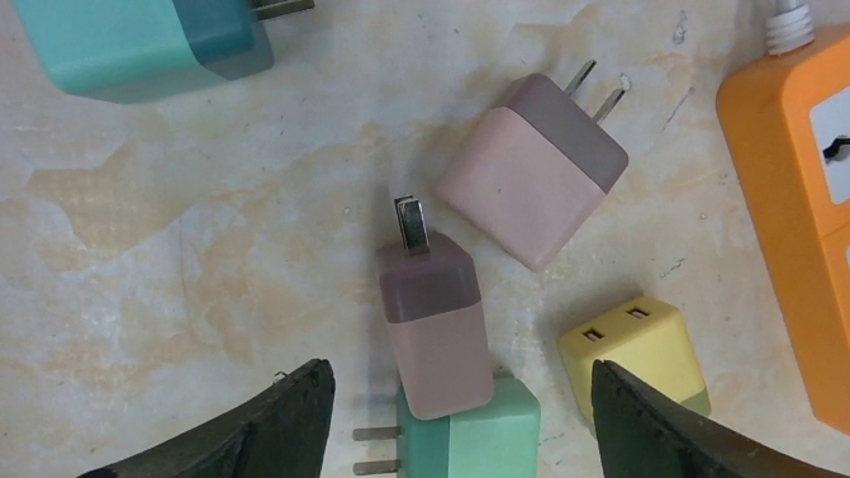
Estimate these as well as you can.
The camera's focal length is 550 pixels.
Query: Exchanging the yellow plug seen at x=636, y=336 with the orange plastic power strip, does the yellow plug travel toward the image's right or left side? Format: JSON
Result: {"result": "right"}
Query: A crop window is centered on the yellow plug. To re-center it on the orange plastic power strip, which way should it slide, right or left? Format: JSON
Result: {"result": "right"}
